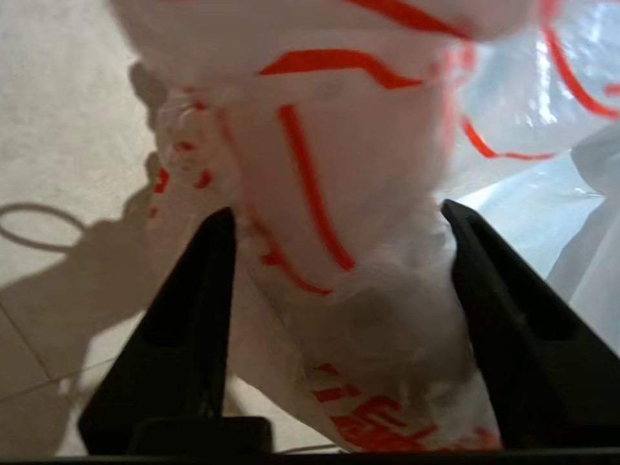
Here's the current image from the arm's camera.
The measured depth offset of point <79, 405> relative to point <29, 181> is 7.3 cm.
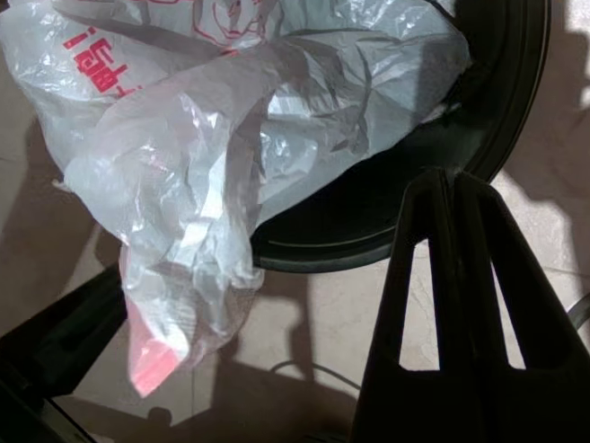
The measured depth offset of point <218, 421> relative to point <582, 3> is 31.9 cm.
